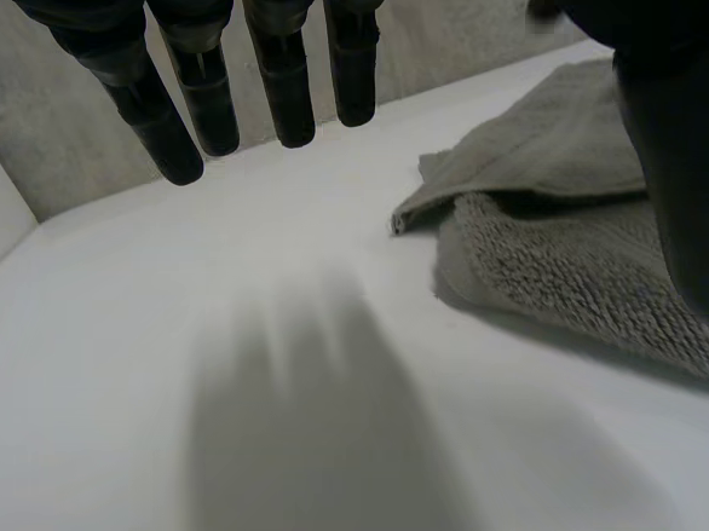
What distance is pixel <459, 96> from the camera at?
About 66.4 cm from the camera.
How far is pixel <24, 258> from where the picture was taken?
It's about 52.5 cm away.
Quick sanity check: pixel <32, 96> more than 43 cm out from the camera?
Yes.
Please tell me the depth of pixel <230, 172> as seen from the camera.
Close to 60.8 cm.
